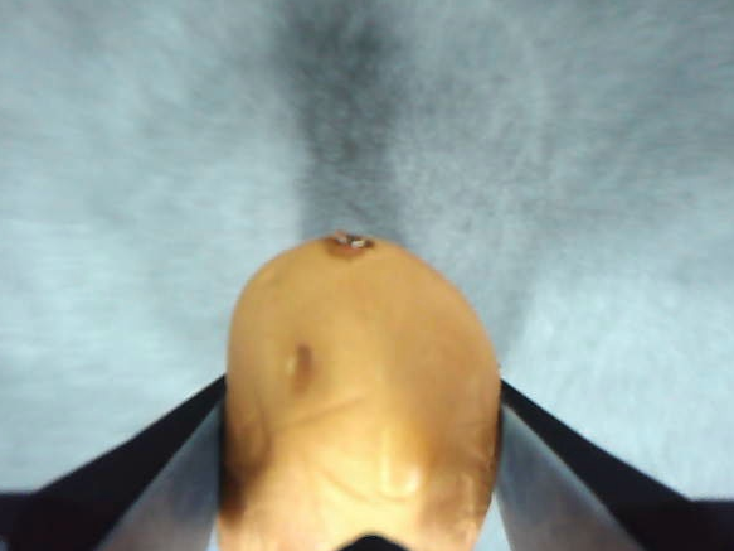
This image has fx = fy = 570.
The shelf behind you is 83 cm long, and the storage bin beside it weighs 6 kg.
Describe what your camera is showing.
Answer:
A gripper is holding a rounded, orange-brown object that looks like a potato or a fruit, above a blurry, pale blue-grey surface.
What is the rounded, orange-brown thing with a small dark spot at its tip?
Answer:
Something like a potato or a fruit
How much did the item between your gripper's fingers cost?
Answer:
I can't tell from the photo.
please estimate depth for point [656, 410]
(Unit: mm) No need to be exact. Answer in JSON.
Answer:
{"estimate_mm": 178}
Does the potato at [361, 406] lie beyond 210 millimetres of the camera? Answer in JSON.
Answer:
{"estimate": false}
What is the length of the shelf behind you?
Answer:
The shelf behind me is 83 cm long.
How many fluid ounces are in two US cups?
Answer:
There are 16 US fluid ounces in two US cups.
